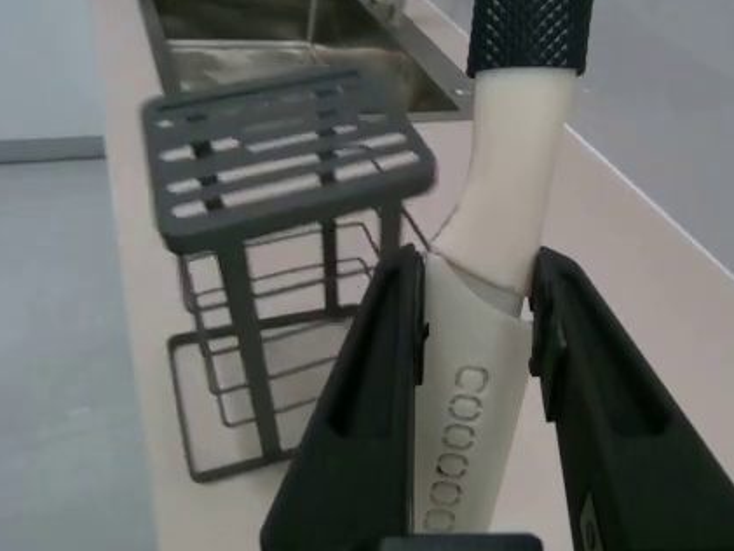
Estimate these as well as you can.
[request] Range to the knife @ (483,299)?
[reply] Close to 11 centimetres.
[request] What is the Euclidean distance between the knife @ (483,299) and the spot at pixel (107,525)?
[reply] 113 centimetres
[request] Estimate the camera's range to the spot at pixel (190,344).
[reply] I'd estimate 43 centimetres.
